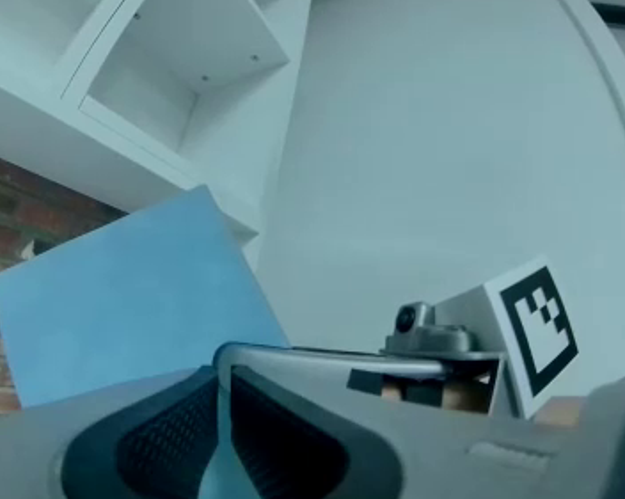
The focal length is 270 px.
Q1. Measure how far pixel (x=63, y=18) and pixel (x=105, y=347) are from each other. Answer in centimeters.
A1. 53.4 centimeters

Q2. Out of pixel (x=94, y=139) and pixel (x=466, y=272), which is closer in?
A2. Pixel (x=94, y=139)

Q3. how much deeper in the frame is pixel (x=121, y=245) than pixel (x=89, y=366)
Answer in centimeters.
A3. 2.4 centimeters

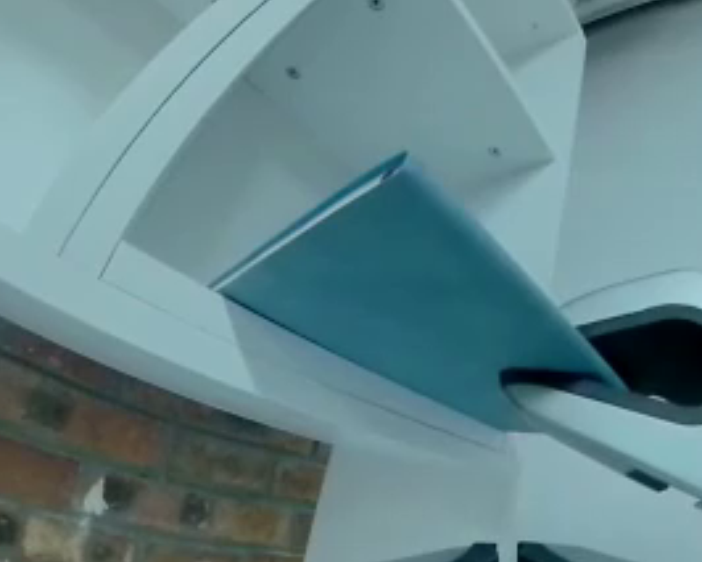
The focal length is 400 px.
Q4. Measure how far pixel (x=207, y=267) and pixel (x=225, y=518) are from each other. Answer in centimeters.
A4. 27.0 centimeters

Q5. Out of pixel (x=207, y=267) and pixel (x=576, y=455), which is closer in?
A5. Pixel (x=207, y=267)

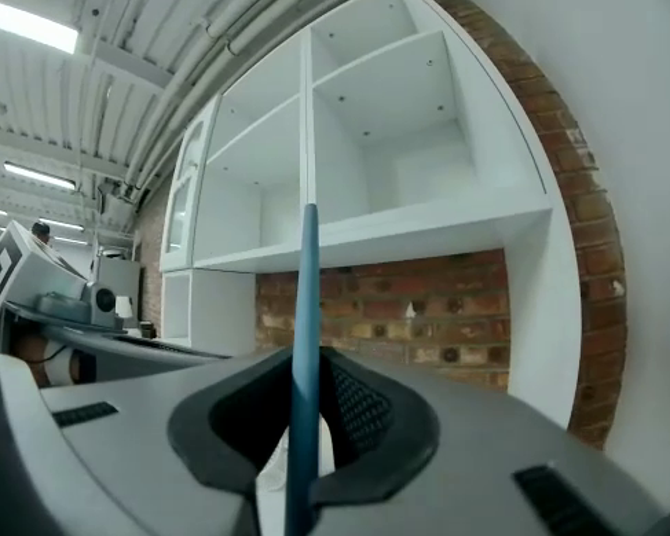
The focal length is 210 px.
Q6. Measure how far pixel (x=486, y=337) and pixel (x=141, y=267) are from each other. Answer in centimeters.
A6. 344.1 centimeters

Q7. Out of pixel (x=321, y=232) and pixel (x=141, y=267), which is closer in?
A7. Pixel (x=321, y=232)

